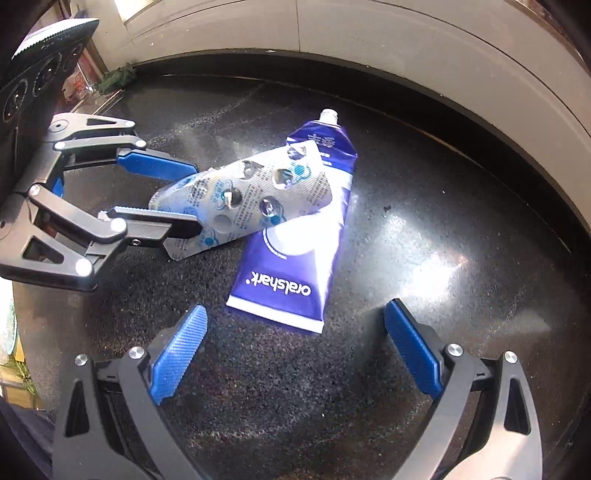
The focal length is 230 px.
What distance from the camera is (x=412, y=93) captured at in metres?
0.156

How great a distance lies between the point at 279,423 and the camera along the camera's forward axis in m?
0.096

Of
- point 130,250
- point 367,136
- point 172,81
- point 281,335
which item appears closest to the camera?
point 281,335

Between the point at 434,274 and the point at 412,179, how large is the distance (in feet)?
0.249

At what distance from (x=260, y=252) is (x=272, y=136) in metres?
0.110

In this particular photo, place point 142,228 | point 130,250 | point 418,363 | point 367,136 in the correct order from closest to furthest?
point 418,363 < point 142,228 < point 130,250 < point 367,136

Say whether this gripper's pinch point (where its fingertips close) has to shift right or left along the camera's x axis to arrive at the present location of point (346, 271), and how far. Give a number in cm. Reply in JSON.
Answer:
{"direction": "right", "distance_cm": 2.8}

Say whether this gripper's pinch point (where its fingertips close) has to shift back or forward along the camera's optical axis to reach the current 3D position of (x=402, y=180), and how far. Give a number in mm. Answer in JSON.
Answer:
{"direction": "forward", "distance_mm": 27}

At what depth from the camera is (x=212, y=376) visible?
4.28 inches

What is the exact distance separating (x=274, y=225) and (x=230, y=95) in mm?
200

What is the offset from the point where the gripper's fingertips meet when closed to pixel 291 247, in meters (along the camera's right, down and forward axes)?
(-0.005, -0.034, 0.001)

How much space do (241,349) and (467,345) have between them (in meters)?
0.142

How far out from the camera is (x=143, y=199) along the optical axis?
0.541 feet

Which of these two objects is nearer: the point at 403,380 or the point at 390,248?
the point at 403,380

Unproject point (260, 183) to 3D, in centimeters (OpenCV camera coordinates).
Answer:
(-2.0, -3.1, 11.7)

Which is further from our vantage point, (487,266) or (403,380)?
(487,266)

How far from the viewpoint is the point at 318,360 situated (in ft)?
0.365

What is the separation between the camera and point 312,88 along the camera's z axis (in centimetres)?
21.2

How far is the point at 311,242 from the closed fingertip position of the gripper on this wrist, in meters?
0.037

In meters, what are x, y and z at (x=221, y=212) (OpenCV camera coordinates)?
(-0.043, -0.017, 0.122)

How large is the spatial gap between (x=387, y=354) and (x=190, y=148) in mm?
227

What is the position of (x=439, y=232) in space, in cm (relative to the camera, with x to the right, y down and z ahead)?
(10.0, -0.7, 13.7)

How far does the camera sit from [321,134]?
14.1cm

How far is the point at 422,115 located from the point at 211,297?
23.4cm

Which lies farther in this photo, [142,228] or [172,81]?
[172,81]

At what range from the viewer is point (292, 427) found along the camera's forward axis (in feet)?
0.312

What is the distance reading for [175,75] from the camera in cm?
29.2
